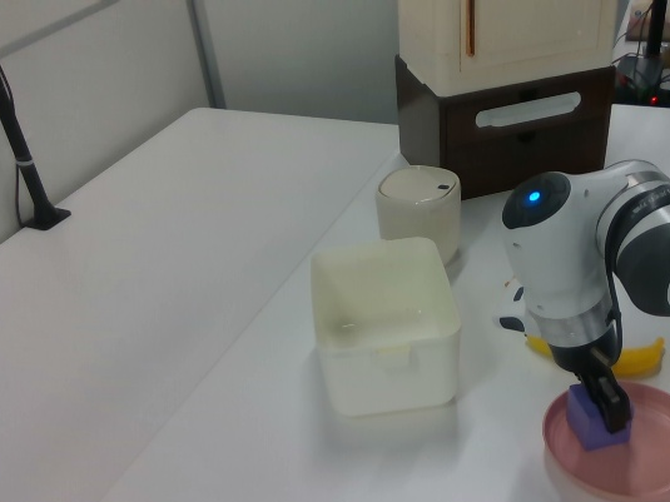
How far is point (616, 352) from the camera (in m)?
0.843
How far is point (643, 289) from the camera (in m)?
0.678
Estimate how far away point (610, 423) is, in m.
0.869
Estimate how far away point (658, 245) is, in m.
0.664
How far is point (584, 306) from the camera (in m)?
0.765
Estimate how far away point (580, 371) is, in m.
0.841
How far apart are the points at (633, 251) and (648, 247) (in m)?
0.017
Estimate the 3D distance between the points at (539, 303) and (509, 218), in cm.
10.3
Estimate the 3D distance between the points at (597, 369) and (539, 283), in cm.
15.4
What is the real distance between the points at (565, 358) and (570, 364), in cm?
1.1
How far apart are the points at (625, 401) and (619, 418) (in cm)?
4.6
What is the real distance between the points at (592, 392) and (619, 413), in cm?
4.1
